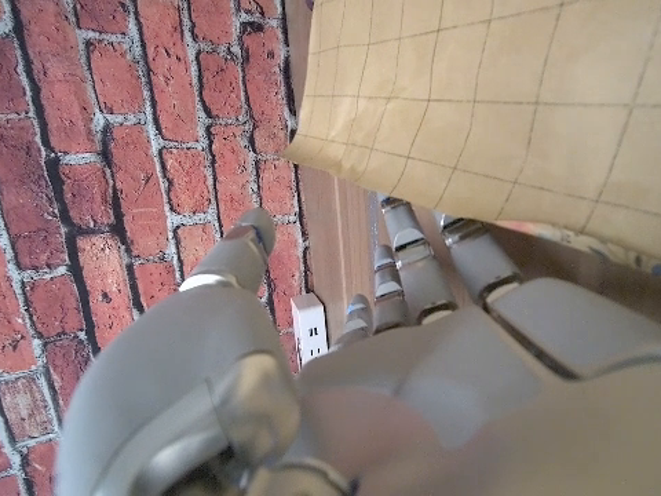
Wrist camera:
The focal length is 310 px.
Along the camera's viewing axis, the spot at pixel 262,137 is 20 inches out.
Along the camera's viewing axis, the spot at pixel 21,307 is 18 inches out.
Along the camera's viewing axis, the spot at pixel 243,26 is 19 inches out.
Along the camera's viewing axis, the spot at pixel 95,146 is 18 inches out.
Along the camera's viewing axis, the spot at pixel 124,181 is 18 inches out.
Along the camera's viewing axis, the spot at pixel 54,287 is 18 inches out.
